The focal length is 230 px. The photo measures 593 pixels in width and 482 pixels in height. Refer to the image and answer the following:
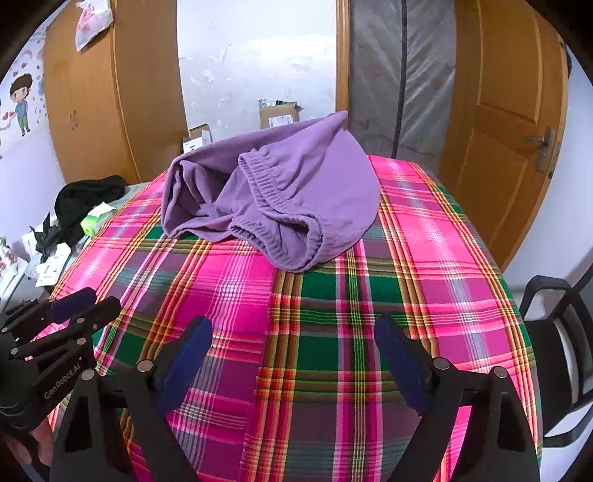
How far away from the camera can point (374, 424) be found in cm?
14.1

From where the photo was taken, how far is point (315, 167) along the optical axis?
0.31 meters

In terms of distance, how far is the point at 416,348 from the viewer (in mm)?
75

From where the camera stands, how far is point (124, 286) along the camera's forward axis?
251 millimetres

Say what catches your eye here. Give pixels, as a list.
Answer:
- black chair [556,334]

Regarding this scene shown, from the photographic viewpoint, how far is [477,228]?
36.15 inches

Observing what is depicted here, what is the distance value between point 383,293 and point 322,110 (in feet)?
3.98

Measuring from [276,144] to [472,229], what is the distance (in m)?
0.36

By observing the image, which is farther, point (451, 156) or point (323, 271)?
point (451, 156)

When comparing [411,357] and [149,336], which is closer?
[411,357]

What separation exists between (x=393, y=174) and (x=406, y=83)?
1239 millimetres

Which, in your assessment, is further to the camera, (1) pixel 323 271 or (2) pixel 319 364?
(1) pixel 323 271

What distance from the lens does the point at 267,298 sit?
0.24 metres

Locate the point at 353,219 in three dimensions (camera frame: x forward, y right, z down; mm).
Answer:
(303, 78, -48)

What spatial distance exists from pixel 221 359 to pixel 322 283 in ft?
0.44

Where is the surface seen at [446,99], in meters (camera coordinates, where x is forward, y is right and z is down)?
(1.059, 1.053, -1.090)

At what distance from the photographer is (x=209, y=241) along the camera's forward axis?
12.31 inches

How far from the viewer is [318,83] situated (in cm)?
98.7
